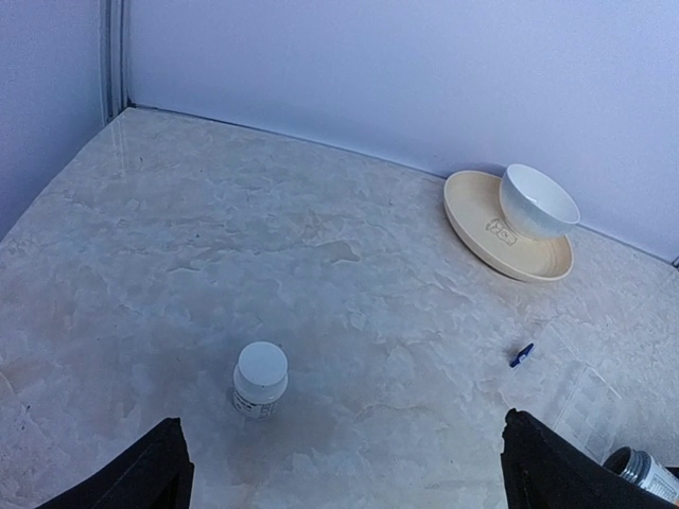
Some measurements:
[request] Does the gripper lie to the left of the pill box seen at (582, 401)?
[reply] yes
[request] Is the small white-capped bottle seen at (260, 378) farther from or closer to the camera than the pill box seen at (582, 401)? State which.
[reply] closer
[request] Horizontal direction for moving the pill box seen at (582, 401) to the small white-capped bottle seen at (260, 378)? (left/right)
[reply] left
